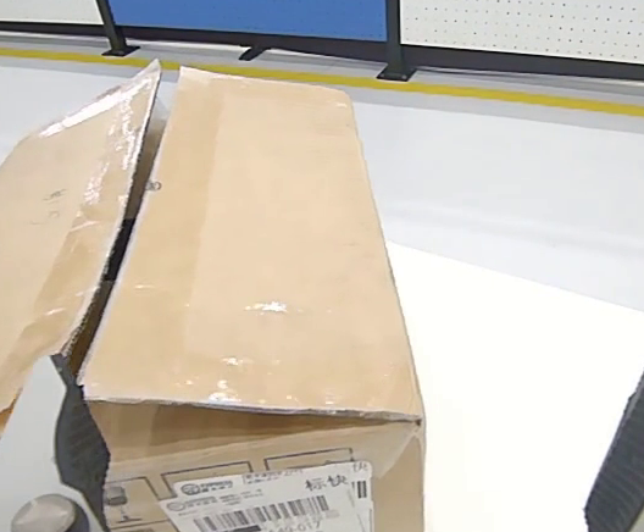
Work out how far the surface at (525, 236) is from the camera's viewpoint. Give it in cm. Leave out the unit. 148
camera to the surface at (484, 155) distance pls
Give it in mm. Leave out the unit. 1828
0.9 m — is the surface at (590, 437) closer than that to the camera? Yes
